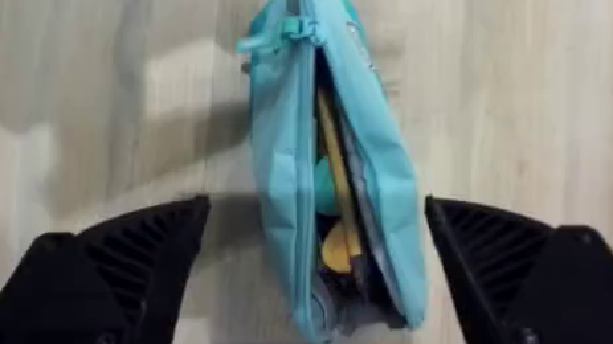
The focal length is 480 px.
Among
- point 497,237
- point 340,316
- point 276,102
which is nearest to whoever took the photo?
point 497,237

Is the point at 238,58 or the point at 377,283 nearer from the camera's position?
the point at 377,283

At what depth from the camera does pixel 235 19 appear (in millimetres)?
346

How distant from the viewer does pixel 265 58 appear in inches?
11.93

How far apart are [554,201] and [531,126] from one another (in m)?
0.061

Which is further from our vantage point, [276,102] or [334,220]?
[334,220]

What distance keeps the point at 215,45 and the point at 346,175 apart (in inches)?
5.57

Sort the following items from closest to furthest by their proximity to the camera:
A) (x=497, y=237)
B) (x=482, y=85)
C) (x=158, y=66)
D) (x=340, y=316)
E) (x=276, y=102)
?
(x=497, y=237) < (x=276, y=102) < (x=340, y=316) < (x=158, y=66) < (x=482, y=85)

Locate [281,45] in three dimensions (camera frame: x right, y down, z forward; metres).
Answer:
(-0.015, -0.074, 0.283)

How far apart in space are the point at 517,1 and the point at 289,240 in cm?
26.1

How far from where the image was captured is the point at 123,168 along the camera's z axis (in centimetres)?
33.7

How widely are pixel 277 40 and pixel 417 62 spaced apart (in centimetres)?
12.6

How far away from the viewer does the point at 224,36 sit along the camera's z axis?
0.345 metres

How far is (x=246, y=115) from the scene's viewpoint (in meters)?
0.346

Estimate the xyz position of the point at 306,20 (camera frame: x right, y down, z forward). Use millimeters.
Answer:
(0, -82, 259)

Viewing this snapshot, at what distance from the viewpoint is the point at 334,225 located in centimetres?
32.1

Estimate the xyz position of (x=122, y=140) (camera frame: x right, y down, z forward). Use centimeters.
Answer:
(-12.7, -2.2, 33.7)

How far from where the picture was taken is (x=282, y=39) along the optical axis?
10.67 inches

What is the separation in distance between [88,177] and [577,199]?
1.192 ft

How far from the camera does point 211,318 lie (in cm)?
34.2

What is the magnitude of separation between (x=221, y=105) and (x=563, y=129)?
26.1cm

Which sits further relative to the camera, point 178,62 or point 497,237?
point 178,62

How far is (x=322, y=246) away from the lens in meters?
0.322
